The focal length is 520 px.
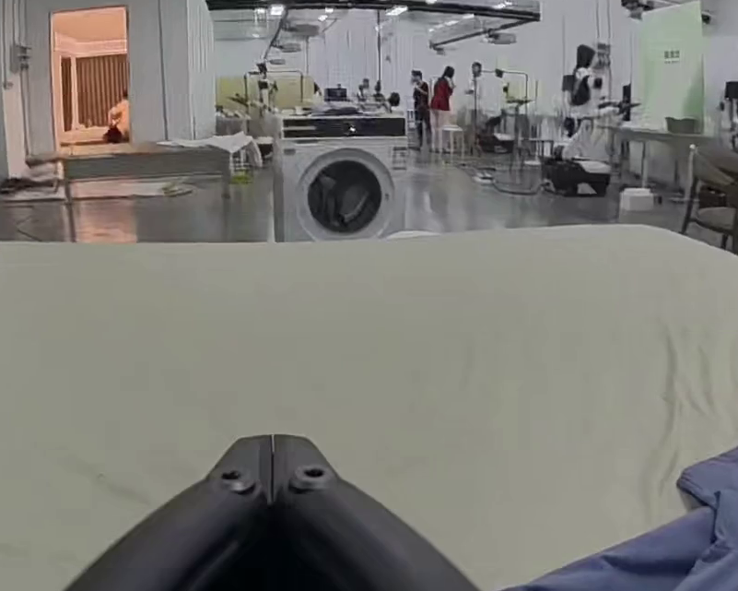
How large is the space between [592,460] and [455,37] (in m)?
9.205

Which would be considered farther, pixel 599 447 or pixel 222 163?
pixel 222 163

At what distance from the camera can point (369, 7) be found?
7.800 meters

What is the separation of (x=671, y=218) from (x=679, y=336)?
14.130ft

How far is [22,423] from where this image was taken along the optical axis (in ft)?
1.593

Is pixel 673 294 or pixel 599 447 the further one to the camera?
pixel 673 294

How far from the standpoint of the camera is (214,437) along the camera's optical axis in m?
0.525

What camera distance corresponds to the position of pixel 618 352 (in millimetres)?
736

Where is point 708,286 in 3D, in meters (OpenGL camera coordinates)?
(0.726, -0.007, -0.981)

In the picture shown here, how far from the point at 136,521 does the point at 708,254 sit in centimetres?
139.7

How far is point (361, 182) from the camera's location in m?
2.445

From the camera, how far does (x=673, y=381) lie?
25.58 inches

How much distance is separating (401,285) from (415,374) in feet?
1.113

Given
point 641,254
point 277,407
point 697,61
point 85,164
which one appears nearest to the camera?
point 277,407

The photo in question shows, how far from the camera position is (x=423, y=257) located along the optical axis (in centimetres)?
117.3

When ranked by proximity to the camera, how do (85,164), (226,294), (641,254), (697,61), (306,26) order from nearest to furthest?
(226,294), (641,254), (85,164), (697,61), (306,26)

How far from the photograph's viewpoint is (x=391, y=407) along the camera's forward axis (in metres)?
0.606

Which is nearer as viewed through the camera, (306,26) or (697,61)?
(697,61)

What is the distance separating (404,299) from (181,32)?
6.764 m

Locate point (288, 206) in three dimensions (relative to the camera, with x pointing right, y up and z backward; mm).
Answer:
(-364, 408, -2342)

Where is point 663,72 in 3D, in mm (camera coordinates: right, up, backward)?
(3540, 2380, -5151)

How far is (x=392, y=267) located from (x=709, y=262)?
0.810m

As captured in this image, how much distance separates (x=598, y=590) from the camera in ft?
1.160
